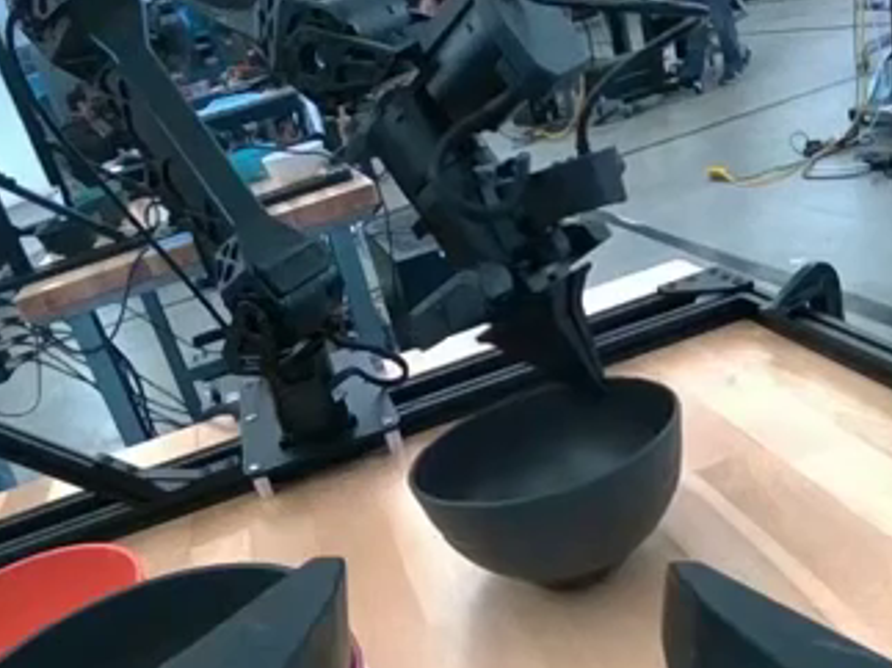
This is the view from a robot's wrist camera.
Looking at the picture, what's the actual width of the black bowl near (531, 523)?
~0.139m
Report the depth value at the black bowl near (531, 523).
~0.430m
